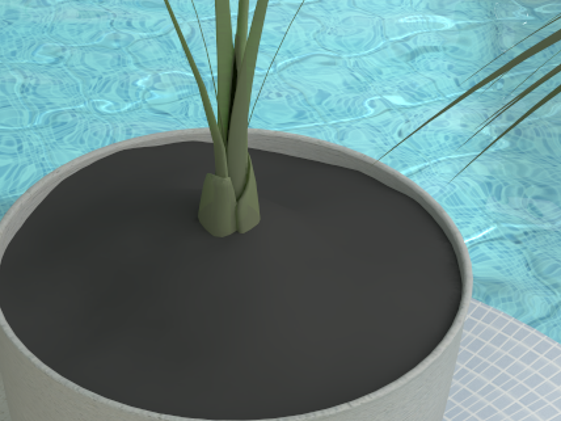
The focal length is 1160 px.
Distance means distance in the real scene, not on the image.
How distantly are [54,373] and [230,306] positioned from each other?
23 cm

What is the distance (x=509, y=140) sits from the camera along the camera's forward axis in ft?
11.8

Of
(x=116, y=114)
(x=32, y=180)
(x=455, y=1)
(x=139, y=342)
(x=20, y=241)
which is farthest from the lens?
(x=455, y=1)

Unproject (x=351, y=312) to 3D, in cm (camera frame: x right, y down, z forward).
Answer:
(9, 13, 148)

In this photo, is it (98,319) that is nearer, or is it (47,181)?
(98,319)

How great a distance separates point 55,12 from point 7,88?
22.6 inches

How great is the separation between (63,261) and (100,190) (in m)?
0.20

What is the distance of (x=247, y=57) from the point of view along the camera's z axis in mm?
1355

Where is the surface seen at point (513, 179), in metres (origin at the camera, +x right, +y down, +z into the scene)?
(0.68, -0.09, 3.43)

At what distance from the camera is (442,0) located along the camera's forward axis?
442 cm

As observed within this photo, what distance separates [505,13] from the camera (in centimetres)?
435

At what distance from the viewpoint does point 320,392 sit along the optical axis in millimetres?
1408

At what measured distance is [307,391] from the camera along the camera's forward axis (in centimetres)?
141

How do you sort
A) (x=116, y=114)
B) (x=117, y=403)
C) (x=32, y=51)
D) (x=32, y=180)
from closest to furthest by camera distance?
1. (x=117, y=403)
2. (x=32, y=180)
3. (x=116, y=114)
4. (x=32, y=51)

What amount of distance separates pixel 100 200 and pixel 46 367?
1.21 feet

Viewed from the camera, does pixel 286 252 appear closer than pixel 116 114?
Yes

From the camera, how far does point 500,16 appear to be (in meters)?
4.33

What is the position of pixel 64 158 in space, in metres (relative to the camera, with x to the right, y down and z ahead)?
(-0.64, -0.16, 3.43)

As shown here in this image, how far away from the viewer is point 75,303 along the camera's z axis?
1.51 meters

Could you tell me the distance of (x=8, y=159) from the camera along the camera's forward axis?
3.41 metres

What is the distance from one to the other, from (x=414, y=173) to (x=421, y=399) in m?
2.02

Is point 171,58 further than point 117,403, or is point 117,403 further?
point 171,58

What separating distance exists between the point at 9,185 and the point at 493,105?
1558 millimetres
